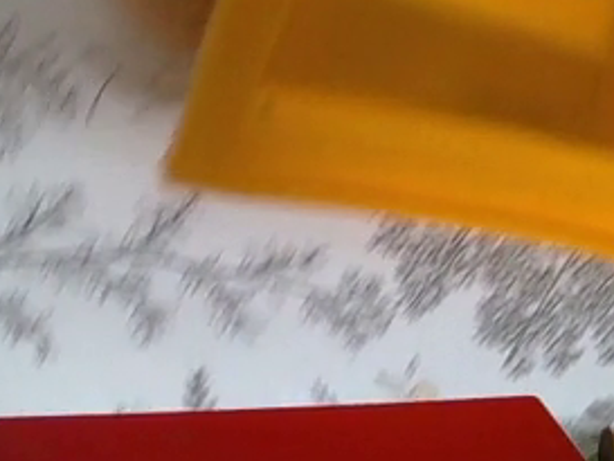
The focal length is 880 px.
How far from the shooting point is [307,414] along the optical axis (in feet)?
0.303

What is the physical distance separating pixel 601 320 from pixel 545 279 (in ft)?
0.066

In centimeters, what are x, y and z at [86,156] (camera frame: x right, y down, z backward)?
(-4.8, -1.6, -18.9)

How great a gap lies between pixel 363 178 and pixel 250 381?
0.061 metres

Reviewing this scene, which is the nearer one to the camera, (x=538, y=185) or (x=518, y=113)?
(x=538, y=185)

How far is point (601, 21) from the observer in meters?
0.220

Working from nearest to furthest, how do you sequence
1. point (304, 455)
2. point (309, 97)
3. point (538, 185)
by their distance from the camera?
point (304, 455)
point (309, 97)
point (538, 185)

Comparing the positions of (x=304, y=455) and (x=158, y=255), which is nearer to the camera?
(x=304, y=455)

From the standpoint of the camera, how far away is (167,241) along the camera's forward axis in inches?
7.74

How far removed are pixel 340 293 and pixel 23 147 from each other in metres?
0.080

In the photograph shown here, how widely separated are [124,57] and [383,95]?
0.060m

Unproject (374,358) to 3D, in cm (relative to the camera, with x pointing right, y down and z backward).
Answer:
(1.6, 3.1, -21.5)

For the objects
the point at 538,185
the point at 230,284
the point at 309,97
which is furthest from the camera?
the point at 230,284

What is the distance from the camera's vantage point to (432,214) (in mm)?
182

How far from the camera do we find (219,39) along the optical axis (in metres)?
0.137

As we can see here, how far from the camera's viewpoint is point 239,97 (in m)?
0.148

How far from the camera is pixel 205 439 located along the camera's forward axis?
87 millimetres

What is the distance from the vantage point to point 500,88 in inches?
8.42

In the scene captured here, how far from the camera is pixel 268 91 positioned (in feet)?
0.500

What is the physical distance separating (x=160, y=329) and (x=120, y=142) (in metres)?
0.043

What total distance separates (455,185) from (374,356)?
56 millimetres

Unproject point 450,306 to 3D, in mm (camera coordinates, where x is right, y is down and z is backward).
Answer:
(35, 19, -219)

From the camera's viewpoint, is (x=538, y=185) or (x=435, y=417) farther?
(x=538, y=185)
